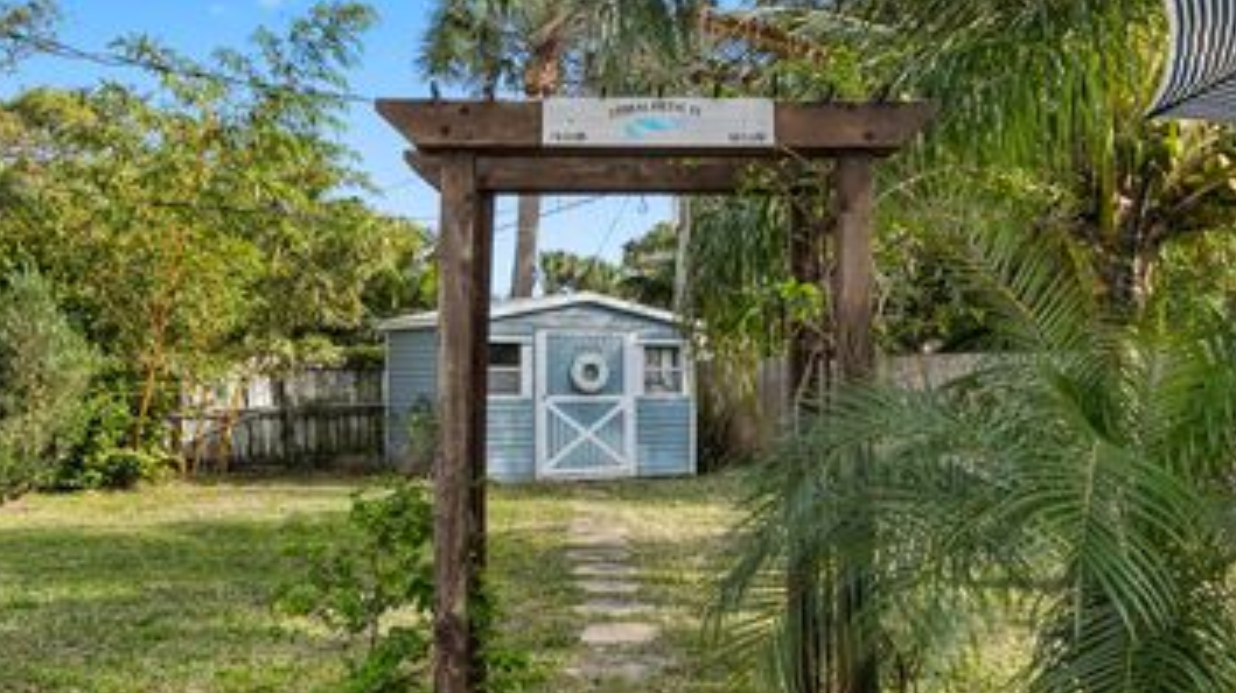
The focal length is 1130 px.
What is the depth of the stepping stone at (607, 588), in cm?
655.1
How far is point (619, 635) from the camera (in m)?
5.391
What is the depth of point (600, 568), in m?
7.133
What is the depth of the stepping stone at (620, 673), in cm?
473.8
